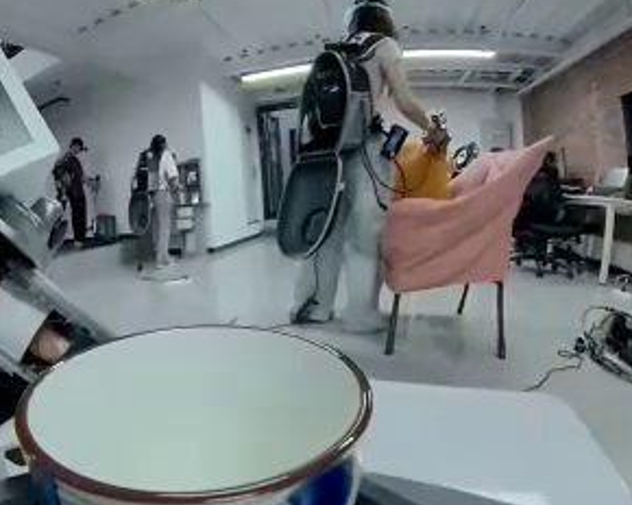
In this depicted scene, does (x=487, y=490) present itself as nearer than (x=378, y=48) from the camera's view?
Yes

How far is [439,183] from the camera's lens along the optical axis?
5.587 feet

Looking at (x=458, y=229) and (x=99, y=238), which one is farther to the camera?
(x=99, y=238)

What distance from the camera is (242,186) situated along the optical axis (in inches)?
220.93

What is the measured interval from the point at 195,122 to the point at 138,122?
2.850 feet

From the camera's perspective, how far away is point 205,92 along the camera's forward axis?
4.271 m

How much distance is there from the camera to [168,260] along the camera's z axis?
3.525 metres

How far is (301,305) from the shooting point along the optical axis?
5.668ft

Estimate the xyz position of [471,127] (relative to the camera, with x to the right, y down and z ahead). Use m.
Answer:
(2.755, -2.171, 5.881)

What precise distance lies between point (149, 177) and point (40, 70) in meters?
2.101

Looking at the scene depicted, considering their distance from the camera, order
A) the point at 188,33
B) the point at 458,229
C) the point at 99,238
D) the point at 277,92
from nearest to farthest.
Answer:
the point at 458,229, the point at 188,33, the point at 99,238, the point at 277,92

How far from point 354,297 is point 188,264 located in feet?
7.697

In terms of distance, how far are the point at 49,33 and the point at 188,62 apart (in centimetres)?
185.2

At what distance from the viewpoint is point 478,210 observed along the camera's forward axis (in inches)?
50.49

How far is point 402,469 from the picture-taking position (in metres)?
0.210

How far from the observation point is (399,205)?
1315mm

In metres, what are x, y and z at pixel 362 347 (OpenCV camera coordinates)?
(0.213, 0.398, 1.430)

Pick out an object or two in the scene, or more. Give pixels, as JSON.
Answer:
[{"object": "cup", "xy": [195, 442]}]
